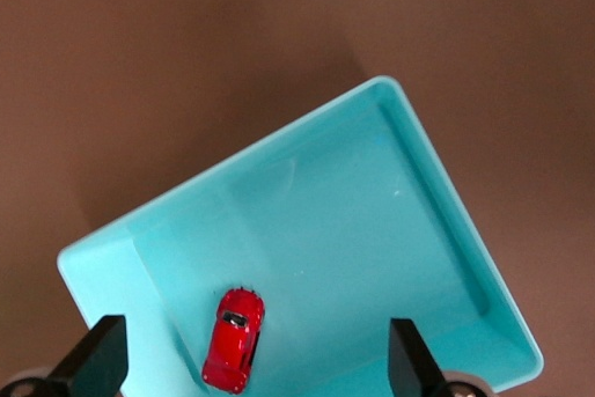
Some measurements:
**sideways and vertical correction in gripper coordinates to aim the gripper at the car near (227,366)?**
Left by 0.048 m and down by 0.164 m

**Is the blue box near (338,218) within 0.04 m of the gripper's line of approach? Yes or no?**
No

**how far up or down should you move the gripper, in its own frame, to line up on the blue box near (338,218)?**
Down by 0.024 m

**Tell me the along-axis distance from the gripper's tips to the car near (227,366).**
0.249 m

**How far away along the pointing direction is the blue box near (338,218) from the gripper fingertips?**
0.273 m

